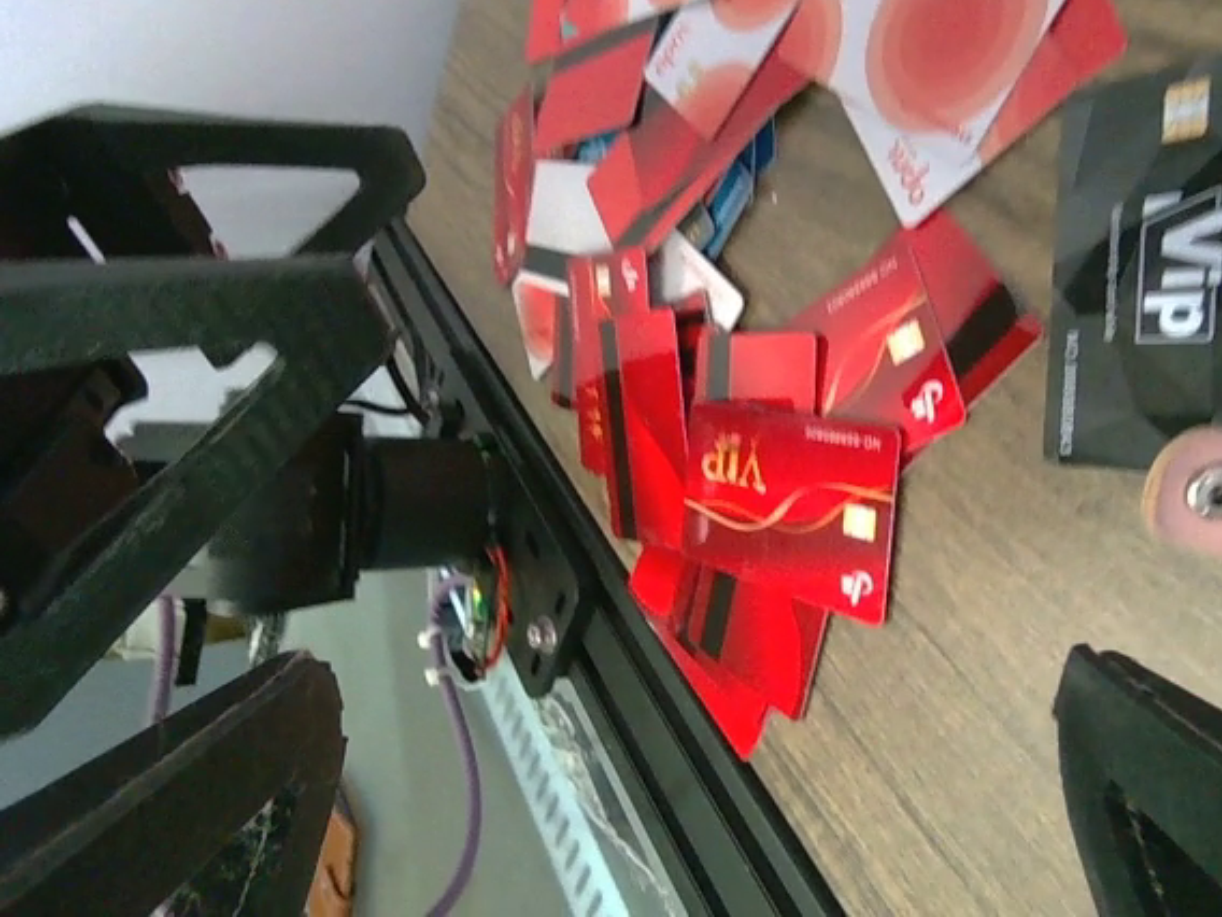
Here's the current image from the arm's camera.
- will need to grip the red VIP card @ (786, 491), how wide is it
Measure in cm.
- 5.2cm
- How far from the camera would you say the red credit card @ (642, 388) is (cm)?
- 30.9cm
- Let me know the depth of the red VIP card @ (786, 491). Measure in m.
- 0.253m
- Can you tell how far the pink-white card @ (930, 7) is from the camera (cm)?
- 22.1cm
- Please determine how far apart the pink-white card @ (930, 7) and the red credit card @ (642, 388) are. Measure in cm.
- 15.6cm
